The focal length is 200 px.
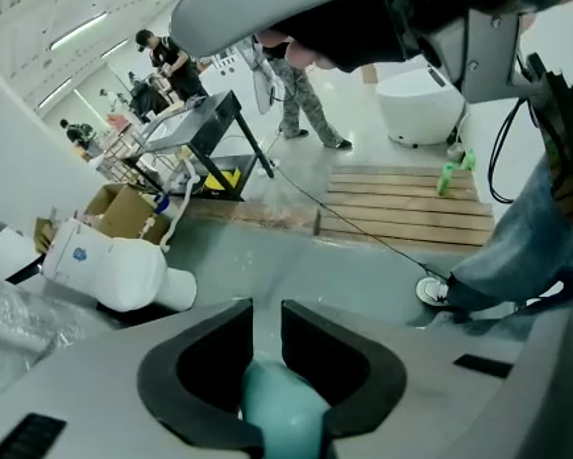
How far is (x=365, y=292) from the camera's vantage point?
2.979 ft

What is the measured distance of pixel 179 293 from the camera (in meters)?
1.041

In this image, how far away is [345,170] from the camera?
1512mm

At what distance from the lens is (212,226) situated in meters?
1.397

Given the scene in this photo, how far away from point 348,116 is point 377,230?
4.993 ft

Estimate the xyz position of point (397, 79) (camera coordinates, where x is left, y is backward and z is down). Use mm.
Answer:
(-948, -1284, -1196)

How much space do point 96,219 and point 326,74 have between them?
355.0 cm

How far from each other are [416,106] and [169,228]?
2180mm

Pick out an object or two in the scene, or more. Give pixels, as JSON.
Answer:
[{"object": "rounded teal handle", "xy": [286, 420]}]

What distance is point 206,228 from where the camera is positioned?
1400 millimetres

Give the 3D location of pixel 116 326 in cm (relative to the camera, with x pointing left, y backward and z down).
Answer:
(78.8, -72.6, 49.1)

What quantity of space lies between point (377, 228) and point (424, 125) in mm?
1006

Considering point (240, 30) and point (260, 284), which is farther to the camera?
point (260, 284)

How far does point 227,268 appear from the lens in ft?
3.905

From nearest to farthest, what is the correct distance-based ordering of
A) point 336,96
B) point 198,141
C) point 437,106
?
point 198,141 → point 437,106 → point 336,96

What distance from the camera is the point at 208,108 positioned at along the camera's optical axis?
1062mm

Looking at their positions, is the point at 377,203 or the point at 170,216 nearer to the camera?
the point at 377,203

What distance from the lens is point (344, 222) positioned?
1.235 meters
